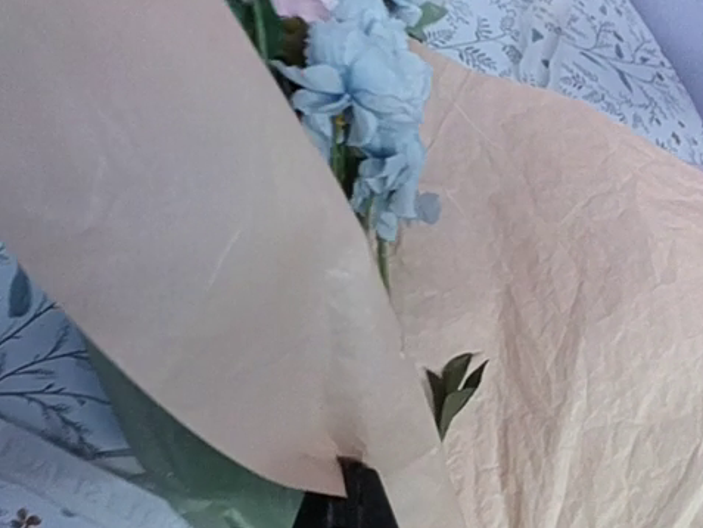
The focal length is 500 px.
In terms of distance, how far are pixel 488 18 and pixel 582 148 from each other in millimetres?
194

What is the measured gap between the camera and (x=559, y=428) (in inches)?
9.86

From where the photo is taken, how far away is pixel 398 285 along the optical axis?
0.287 m

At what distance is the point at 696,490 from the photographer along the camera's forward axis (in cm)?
21.3

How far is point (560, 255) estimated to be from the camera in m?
0.293

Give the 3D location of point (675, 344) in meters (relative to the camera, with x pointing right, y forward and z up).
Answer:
(0.185, 0.245, -0.048)

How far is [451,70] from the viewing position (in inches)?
14.66

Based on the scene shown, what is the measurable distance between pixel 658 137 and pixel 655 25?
0.909ft

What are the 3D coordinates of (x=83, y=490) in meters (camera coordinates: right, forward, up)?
(-0.118, 0.186, -0.102)

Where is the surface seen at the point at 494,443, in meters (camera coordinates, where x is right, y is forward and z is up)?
(0.080, 0.262, -0.100)

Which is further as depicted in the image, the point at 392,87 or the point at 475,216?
the point at 475,216

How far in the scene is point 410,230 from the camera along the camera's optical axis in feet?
1.003

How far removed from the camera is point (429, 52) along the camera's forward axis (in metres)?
0.373

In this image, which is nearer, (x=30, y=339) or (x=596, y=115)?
(x=30, y=339)

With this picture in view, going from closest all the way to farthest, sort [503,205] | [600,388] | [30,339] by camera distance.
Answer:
[30,339] < [600,388] < [503,205]

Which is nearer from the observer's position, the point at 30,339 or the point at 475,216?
the point at 30,339

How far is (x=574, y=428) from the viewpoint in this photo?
0.814ft

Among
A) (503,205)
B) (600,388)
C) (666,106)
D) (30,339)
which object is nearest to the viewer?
(30,339)

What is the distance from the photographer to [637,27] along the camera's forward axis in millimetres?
561

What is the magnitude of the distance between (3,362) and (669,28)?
83.0 centimetres

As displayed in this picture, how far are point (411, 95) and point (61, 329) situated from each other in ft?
0.691

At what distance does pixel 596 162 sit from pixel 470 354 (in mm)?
158

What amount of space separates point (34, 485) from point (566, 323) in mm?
287
